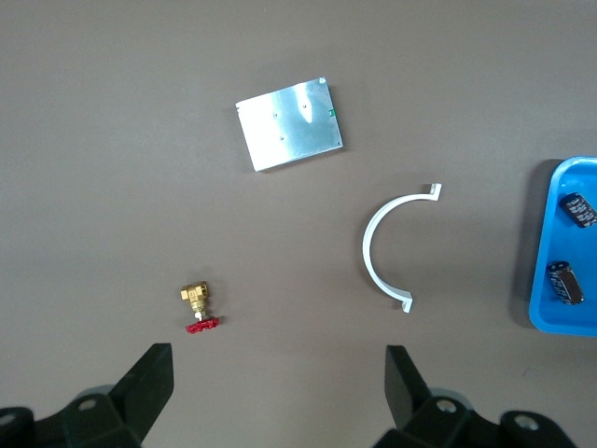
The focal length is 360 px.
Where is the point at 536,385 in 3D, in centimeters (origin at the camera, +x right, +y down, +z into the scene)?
(38.5, 25.8, 58.5)

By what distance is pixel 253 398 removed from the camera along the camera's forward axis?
606mm

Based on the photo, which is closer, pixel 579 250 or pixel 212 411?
pixel 579 250

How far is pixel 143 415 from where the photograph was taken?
124 millimetres

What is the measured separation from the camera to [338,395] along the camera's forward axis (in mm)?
600

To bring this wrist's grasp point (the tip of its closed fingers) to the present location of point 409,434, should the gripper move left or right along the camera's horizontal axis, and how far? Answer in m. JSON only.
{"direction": "right", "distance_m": 0.037}

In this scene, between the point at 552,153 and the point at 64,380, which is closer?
the point at 552,153

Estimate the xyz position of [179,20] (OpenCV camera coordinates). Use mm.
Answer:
(-179, -305, 526)

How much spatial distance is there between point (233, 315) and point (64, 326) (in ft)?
0.939

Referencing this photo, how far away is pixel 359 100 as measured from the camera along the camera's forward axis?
53.4cm

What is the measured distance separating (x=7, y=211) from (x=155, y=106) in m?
0.296

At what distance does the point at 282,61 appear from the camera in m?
0.530

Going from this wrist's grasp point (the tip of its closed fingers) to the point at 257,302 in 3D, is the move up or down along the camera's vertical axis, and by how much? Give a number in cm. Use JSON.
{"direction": "down", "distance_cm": 5.8}

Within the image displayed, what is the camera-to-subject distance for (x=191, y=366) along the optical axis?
23.68 inches

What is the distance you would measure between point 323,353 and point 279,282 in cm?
13.9

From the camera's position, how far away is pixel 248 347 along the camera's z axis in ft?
1.947

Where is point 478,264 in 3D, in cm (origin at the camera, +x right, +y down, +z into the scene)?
(27.5, 5.7, 56.1)

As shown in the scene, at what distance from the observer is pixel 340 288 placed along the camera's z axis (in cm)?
57.5

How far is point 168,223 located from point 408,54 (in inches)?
17.41

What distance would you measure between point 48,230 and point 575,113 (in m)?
0.827

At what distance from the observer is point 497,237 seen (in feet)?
1.819

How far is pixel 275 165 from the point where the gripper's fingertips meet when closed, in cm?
38.5

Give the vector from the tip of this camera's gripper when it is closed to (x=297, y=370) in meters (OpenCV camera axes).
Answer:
(0.003, 0.172, 0.432)

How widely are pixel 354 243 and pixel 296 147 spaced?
0.172 meters

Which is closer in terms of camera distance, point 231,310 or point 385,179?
point 385,179
